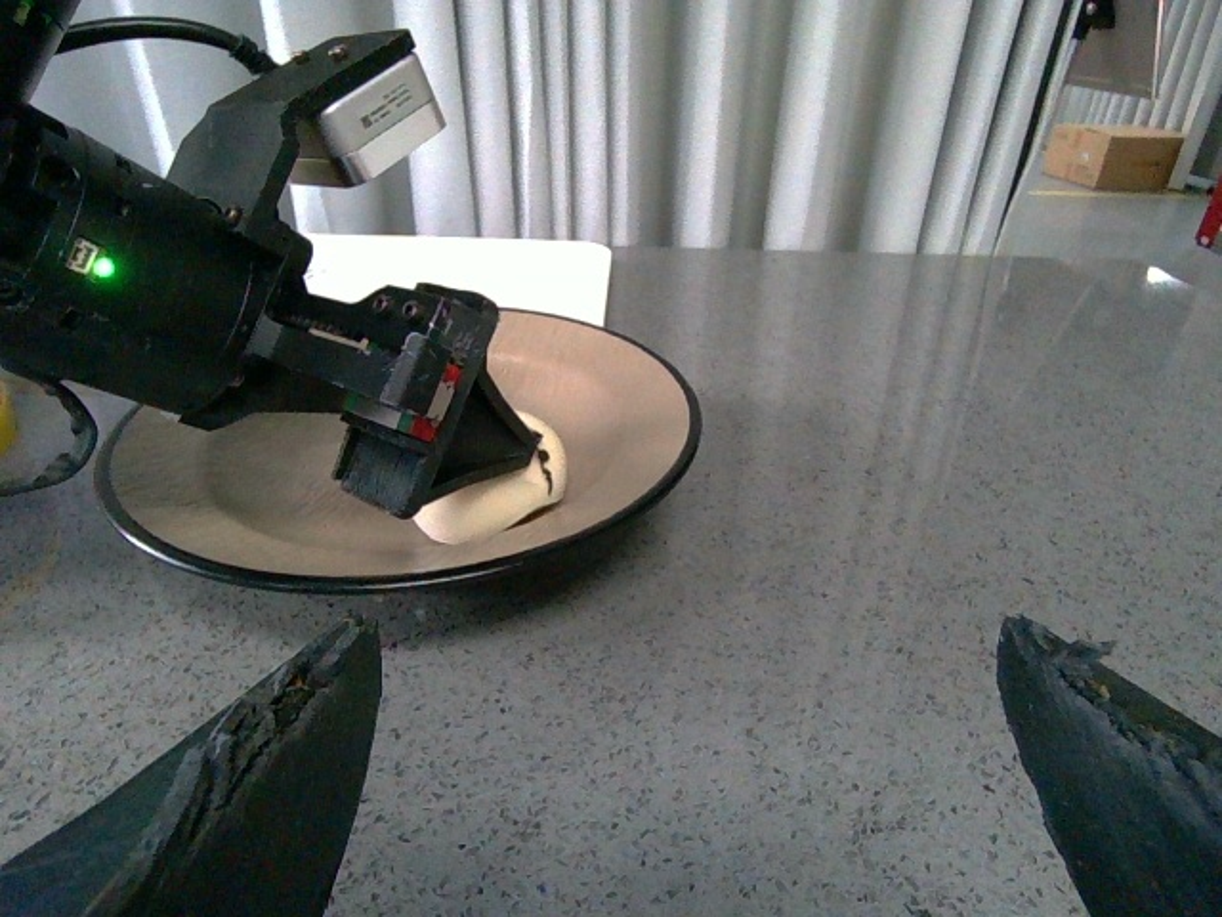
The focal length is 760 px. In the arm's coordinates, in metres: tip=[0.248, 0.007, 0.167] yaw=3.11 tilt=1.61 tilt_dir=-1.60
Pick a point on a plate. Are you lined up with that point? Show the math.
Plate: at (239, 505)
Where the gripper would land if it went straight down: below the image
Gap right in the image ≈ -0.145 m
Gap up in the image ≈ 0.156 m
Image right, in the arm's axes = (cos(yaw), sin(yaw)) = (cos(3.11), sin(3.11)) = (-1.000, 0.032)
Image up, in the arm's axes = (-sin(yaw), cos(yaw)) = (-0.032, -1.000)
Move = gap right × image right + gap up × image up = -0.145 × (-1.000, 0.032) + 0.156 × (-0.032, -1.000) = (0.140, -0.161) m
Goal = tip + move = (0.248, 0.007) + (0.140, -0.161) = (0.388, -0.154) m
Distance to move = √(0.140² + (-0.161)²) = 0.213 m
Lined up (within 0.02 m)? 0.213 ≥ 0.02, so no
